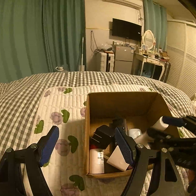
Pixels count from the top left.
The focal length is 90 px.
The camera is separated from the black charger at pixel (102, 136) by 8 in.
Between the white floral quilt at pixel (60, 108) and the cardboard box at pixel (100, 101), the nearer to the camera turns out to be the cardboard box.
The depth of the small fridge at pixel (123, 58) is 67 in.
